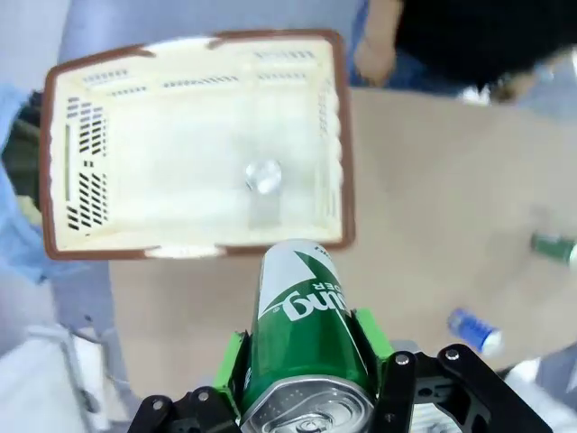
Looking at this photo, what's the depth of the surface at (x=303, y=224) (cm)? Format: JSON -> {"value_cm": 54.5}
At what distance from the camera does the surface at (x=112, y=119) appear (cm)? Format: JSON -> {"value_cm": 49.5}
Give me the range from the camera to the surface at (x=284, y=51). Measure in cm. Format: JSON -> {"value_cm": 37.1}
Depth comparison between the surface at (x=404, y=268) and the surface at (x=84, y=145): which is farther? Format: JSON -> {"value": "surface at (x=404, y=268)"}
